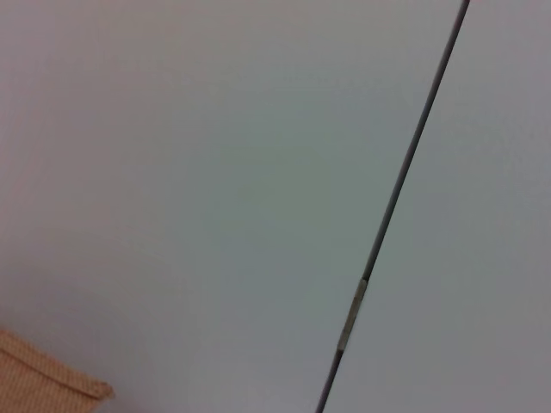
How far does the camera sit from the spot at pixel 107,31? 14.2in.
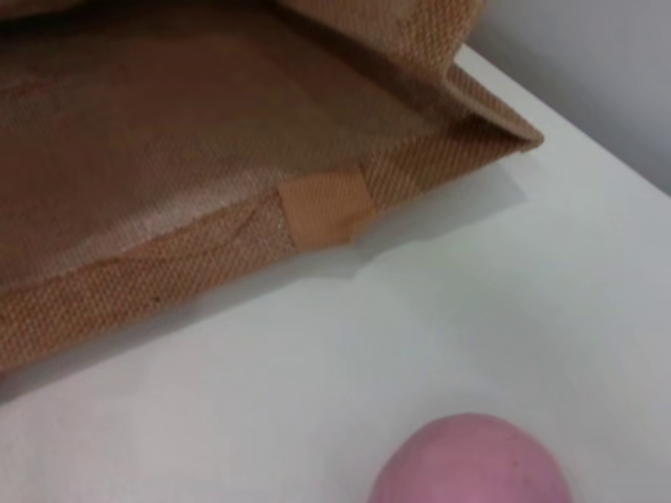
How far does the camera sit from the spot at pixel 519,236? 10.5in.
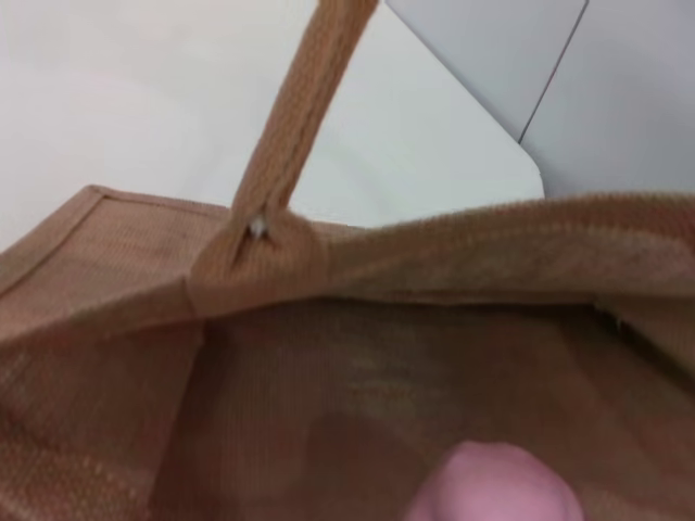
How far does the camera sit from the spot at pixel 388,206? 17.1in.
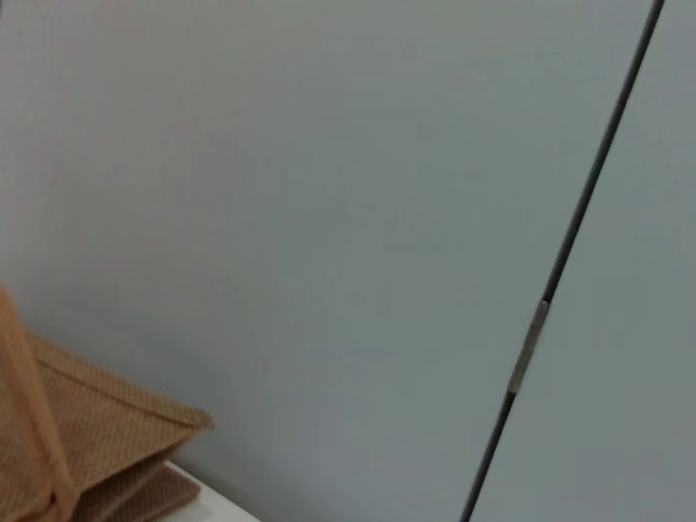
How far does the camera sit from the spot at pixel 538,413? 12.7in.
